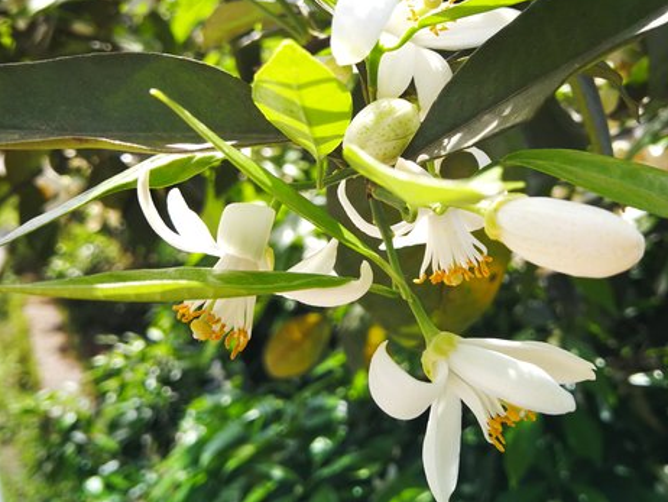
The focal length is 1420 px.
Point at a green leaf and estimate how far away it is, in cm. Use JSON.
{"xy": [579, 33], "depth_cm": 21.9}
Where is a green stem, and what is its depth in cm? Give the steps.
Location: (401, 277)
Endpoints: (370, 201), (430, 342)
Span in pixels = sqrt((430 - 370)^2 + (342 - 201)^2) = 153 px
Physical span: about 2.4 cm
Distance = focal length * physical span / span in pixels = 1420 * 2.4 / 153 = 22.3 cm
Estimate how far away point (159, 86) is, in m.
0.226
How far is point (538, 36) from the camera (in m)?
0.221
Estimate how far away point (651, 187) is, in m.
0.189
